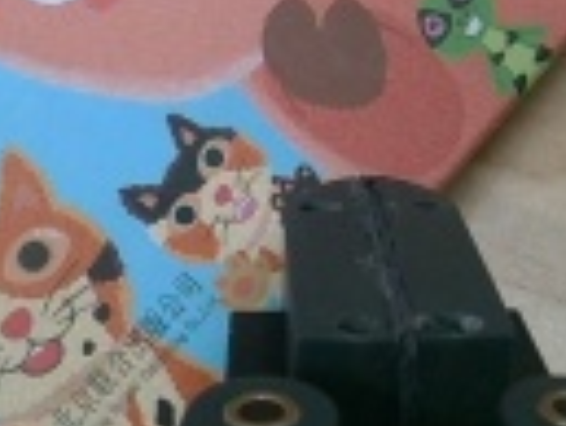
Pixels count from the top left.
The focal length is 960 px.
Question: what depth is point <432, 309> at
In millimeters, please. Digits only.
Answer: 71

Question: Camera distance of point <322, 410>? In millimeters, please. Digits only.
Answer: 64

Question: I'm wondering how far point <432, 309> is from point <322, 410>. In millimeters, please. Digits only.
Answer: 13

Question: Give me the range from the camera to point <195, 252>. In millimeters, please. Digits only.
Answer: 94

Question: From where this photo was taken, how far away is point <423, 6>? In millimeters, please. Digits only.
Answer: 102

